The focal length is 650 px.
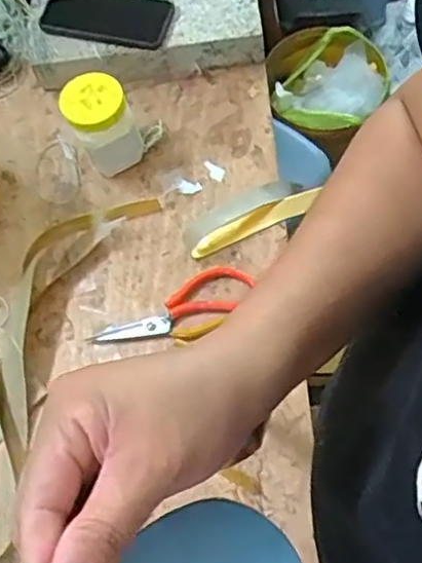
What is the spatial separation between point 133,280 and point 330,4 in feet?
3.90

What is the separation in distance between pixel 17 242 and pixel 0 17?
1.128ft

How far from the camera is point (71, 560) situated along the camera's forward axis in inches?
9.00

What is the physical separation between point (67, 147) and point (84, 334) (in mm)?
250

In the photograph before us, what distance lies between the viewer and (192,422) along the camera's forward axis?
0.25 m

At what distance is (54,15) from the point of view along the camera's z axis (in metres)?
0.84

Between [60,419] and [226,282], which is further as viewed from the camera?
[226,282]

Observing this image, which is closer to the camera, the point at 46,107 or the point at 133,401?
the point at 133,401

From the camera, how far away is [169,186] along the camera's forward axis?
77.9 centimetres

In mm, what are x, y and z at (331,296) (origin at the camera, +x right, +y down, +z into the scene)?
(59, 7, 315)

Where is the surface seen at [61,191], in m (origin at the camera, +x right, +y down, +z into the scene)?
(-0.183, -0.111, 0.808)

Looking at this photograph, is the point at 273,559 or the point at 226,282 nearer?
the point at 273,559

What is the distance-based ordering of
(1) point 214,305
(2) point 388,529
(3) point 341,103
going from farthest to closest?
(3) point 341,103 > (1) point 214,305 > (2) point 388,529

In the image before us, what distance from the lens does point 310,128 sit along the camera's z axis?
1308 mm

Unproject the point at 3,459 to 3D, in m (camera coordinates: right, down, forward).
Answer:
(-0.214, 0.184, 0.699)

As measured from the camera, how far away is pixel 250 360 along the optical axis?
0.28 m

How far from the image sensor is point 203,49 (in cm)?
82.0

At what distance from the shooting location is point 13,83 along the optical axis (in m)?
0.88

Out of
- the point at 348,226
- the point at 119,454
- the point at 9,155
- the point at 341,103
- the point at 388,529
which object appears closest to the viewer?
the point at 119,454

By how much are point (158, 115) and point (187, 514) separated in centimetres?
64.1

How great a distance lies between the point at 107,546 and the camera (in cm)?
23.3

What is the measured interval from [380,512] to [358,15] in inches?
64.14

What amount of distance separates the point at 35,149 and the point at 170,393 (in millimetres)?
660
